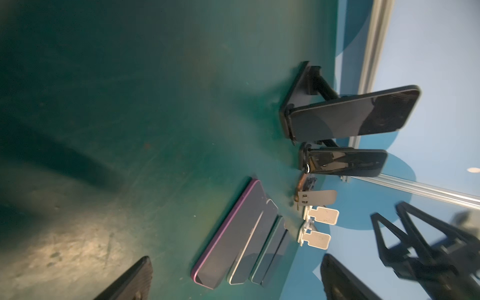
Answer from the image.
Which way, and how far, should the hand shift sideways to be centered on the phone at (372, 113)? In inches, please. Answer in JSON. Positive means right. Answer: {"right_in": 6.7}
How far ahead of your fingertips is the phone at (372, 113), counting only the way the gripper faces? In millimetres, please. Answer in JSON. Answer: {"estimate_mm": 149}
